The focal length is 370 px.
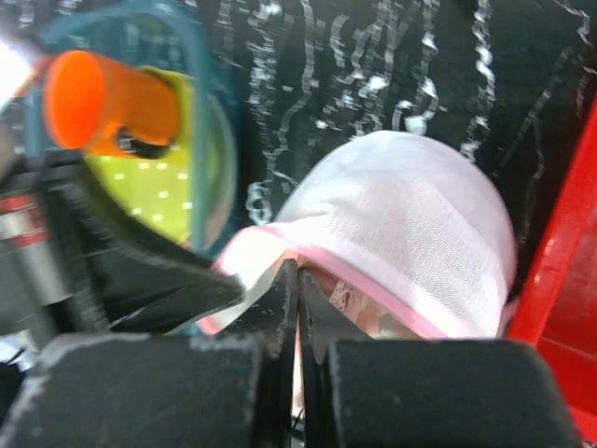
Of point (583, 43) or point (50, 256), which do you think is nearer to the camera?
point (50, 256)

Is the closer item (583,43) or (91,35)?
(583,43)

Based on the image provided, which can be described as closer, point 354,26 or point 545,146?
point 545,146

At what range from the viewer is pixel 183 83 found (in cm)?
35.3

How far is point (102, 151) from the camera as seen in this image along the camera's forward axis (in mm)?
314

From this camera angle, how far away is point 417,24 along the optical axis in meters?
0.272

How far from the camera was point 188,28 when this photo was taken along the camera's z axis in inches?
10.64

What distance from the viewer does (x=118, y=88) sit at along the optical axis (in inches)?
11.78

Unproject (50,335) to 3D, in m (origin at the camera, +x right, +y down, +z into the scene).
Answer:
(-0.110, 0.047, 0.158)

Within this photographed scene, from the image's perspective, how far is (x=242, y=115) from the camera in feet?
1.166

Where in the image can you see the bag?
[420, 224]

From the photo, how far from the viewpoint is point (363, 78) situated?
29.5cm

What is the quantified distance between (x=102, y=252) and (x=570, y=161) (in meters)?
0.280

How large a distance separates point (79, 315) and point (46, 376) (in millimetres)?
158

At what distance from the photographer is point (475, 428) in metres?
0.029

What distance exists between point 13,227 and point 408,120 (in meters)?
0.253

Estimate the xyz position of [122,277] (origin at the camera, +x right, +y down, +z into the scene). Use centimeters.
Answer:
(-9.1, 2.5, 18.3)
